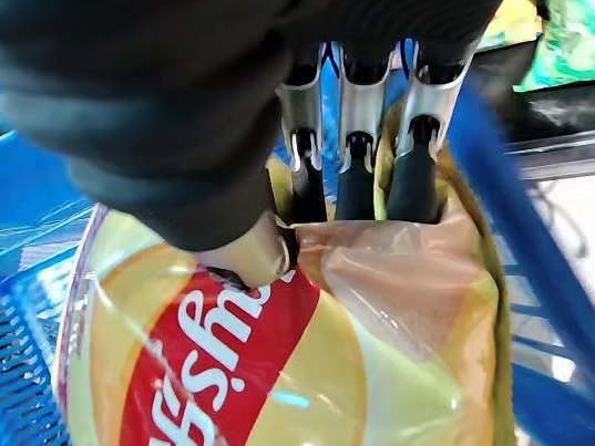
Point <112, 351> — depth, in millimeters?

111 mm, roughly.

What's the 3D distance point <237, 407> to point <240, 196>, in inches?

My estimate is 2.4 in.

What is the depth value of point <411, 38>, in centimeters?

Close to 7.2 cm.

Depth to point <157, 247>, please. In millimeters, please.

The camera is 111 mm from point <157, 247>.

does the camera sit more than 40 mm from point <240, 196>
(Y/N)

Y

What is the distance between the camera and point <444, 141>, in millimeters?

Around 123 mm.

